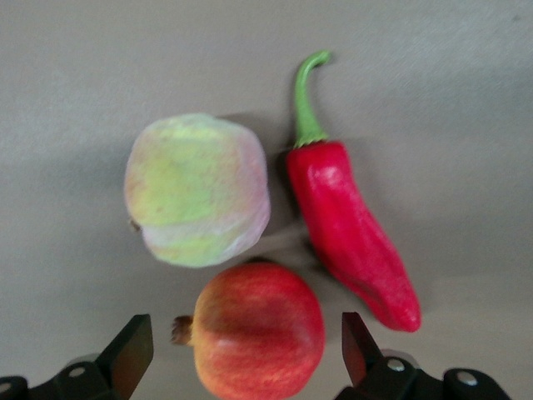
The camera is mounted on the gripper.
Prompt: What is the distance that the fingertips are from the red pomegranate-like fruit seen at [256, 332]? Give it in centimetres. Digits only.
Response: 0.8

